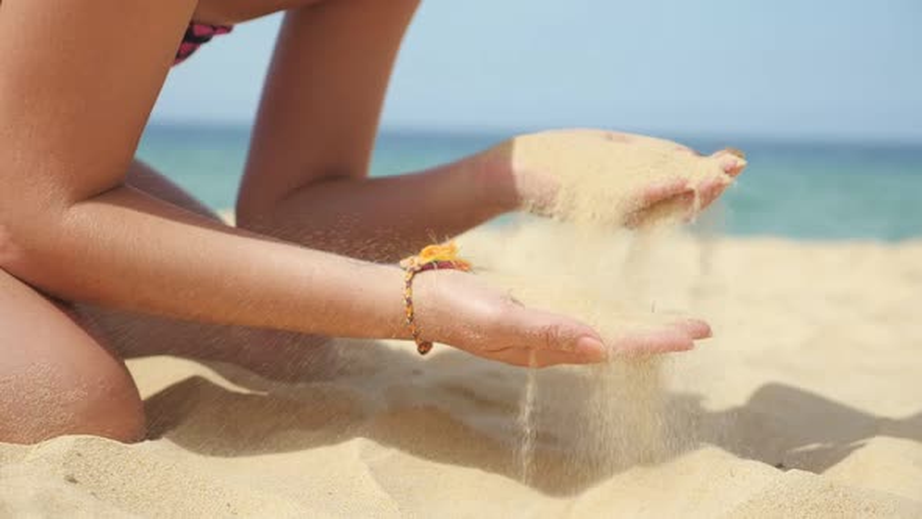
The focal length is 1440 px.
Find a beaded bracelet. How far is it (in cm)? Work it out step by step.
Pixel: (421, 266)
Endpoints: (416, 349), (439, 246)
Span in the image = sqrt((439 - 416)**2 + (349 - 246)**2) = 106 px
Real span ~ 6.0 cm
Distance from the camera = focal length * real span / span in the image = 1440 * 6.0 / 106 = 81.5 cm
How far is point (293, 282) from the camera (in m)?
0.782
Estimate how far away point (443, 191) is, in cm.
92.5
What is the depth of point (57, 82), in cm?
75.3
